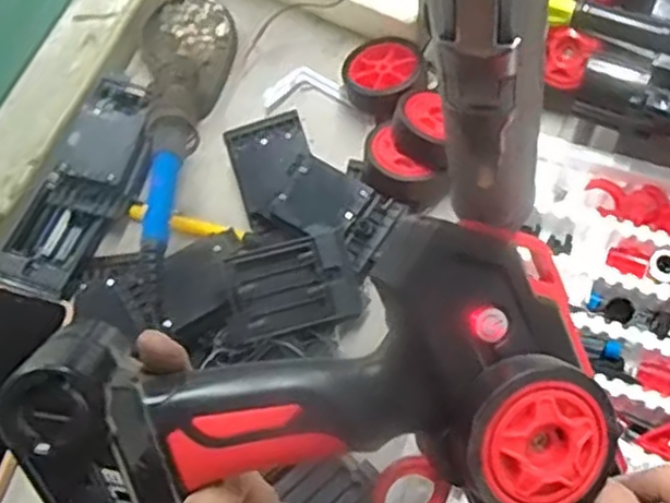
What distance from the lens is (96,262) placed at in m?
0.531

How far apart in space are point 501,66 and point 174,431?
0.159 m

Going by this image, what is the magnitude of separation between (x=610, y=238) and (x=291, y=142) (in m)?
0.224

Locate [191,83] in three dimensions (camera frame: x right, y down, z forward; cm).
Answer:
(-8.7, -10.4, 50.3)

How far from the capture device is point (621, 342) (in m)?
0.429

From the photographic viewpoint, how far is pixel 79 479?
0.238m

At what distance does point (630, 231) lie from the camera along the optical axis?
452 millimetres

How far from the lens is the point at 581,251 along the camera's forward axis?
46.4 cm

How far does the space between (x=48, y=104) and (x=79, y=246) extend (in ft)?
0.362

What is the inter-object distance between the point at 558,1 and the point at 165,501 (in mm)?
355

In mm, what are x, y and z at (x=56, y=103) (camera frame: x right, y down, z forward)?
(-191, -102, 575)

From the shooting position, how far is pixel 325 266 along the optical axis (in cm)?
47.9

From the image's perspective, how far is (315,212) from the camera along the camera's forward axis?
49.5 cm

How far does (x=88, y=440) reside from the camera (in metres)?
0.235

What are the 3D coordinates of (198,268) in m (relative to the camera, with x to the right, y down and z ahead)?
(-0.083, 0.012, 0.489)

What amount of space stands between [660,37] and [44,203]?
409mm

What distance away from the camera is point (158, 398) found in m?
0.262

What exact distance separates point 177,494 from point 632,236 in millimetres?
317
